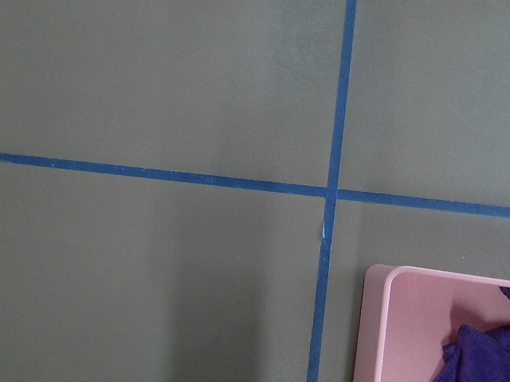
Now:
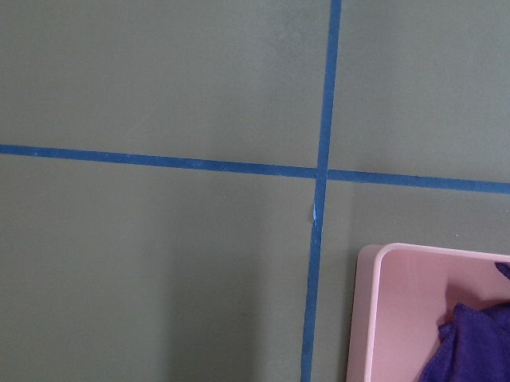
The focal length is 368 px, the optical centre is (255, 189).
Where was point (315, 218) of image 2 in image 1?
[324, 236]
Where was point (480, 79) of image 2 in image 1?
[488, 106]
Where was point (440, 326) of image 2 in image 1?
[444, 346]
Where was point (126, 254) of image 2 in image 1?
[137, 266]
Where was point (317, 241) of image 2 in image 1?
[325, 259]
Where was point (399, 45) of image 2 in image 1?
[409, 71]
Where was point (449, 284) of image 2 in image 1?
[455, 306]
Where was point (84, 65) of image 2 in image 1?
[104, 81]
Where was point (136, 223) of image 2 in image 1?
[149, 235]
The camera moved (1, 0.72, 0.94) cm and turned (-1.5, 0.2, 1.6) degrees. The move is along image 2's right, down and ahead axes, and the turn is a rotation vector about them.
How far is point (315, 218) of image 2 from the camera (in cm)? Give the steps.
Match in image 1: (324, 236)
Lens distortion: small
Without the rotation = (324, 236) rotated by (1.5, -0.2, -1.6) degrees = (324, 224)
Disparity in x = 324 - 315 = 9 px, too small to triangulate
Estimated depth ≈ 34.9 cm
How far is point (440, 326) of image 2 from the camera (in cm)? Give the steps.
Match in image 1: (444, 346)
Lens distortion: small
Without the rotation = (444, 346) rotated by (1.5, -0.2, -1.6) degrees = (445, 329)
Disparity in x = 445 - 440 = 5 px, too small to triangulate
Estimated depth ≈ 33.0 cm
